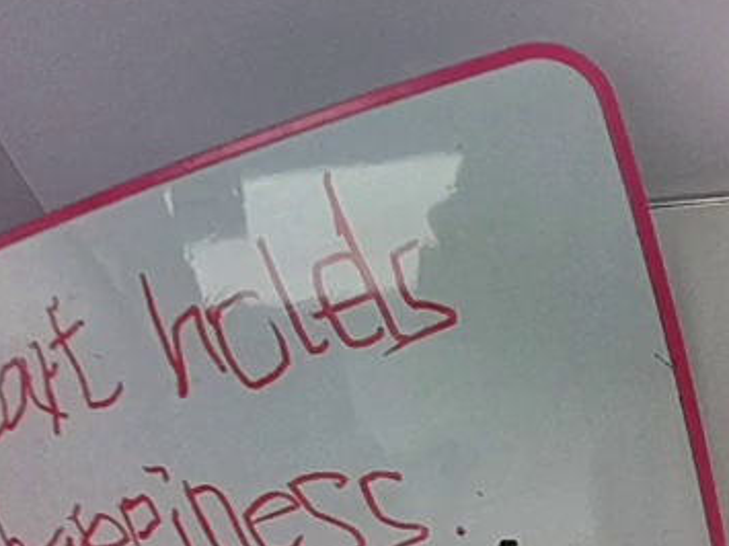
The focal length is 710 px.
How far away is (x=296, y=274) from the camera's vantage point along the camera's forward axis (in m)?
0.25

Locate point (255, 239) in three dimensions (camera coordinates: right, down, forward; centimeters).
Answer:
(-3.9, -1.2, 25.0)

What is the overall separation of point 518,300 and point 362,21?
403 millimetres

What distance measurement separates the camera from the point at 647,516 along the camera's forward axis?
0.790ft

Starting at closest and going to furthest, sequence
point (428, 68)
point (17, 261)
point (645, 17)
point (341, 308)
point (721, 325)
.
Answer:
1. point (341, 308)
2. point (17, 261)
3. point (721, 325)
4. point (645, 17)
5. point (428, 68)

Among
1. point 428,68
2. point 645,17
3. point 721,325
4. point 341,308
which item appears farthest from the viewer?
point 428,68

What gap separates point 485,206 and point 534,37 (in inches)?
13.65

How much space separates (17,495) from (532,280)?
0.815ft

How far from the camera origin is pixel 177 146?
745mm

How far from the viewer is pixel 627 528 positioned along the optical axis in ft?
0.80

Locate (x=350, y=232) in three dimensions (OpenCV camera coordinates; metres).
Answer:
(-0.005, -0.014, 0.243)

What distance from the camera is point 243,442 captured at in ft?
0.87

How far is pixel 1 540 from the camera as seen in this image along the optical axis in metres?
0.30

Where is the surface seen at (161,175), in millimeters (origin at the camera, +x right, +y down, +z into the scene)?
(-75, -35, 253)

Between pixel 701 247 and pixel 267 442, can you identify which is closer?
pixel 267 442

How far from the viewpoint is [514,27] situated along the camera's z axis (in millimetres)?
524

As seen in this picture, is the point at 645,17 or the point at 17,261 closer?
the point at 17,261

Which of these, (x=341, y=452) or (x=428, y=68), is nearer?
(x=341, y=452)

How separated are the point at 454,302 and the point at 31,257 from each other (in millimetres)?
170

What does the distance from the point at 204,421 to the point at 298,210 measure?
91mm

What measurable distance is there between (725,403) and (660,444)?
18.2cm

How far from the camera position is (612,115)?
0.723 feet

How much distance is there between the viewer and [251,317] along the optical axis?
0.837ft
